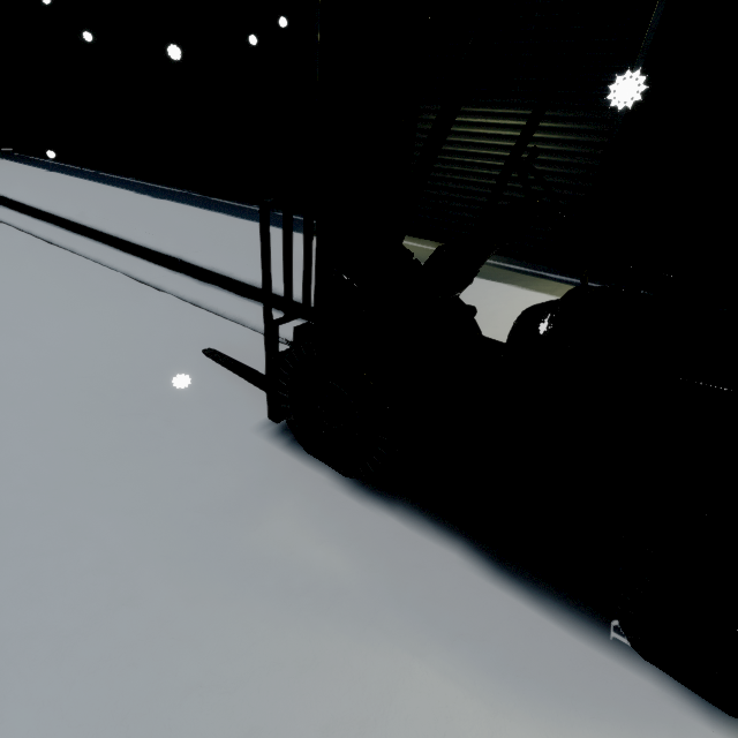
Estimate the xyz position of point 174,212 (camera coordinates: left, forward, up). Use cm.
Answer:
(353, 670, 284)

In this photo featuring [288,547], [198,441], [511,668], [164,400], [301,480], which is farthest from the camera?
[164,400]

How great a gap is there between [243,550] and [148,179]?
12216 mm

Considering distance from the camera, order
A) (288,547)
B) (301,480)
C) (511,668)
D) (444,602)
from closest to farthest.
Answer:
(511,668) < (444,602) < (288,547) < (301,480)

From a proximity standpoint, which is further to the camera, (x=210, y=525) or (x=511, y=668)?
(x=210, y=525)

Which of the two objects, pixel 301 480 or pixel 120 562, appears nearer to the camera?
pixel 120 562

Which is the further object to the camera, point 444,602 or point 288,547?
point 288,547

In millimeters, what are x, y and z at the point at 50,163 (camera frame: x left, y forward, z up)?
(10315, 11938, 6659)

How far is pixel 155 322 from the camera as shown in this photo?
3.37 m

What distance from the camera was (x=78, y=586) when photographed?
139 centimetres

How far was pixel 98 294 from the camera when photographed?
378cm

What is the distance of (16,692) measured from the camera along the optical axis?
43.9 inches

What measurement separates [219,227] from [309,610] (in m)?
6.01

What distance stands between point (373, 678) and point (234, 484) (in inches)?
40.9

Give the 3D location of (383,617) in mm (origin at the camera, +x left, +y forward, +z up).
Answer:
(-55, 1407, -948)

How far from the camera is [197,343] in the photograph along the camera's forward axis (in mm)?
3121

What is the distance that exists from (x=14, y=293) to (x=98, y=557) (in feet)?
11.6

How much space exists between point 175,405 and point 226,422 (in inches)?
15.1

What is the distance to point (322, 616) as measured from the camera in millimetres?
1396

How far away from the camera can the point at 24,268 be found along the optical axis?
423 cm

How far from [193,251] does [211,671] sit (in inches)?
172

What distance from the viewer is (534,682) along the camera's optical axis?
4.19 ft

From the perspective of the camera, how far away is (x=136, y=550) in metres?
1.53
